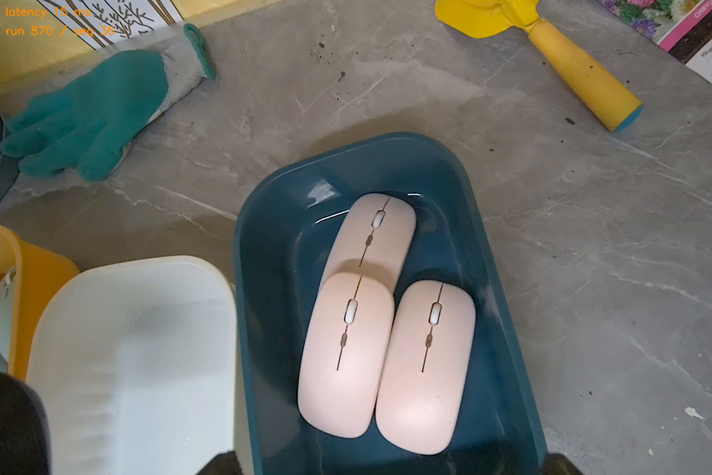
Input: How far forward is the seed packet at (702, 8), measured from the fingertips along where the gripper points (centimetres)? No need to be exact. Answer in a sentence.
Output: Looking down the gripper's axis, the fingertips are behind the seed packet at (702, 8) by 29 cm.
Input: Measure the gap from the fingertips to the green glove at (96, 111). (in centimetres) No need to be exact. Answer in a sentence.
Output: The green glove at (96, 111) lies roughly 44 cm from the fingertips.
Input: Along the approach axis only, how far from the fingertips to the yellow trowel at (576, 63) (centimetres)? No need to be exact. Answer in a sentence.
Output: The yellow trowel at (576, 63) lies ahead of the gripper tips, along the gripper axis, by 26 cm.
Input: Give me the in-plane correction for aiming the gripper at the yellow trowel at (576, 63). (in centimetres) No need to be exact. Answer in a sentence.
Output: Centering the claw on the yellow trowel at (576, 63) means moving it 15 cm to the right and 9 cm up.
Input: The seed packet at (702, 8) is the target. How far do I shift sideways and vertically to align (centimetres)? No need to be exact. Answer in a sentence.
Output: The horizontal and vertical correction to target the seed packet at (702, 8) is 26 cm to the right and 13 cm up.
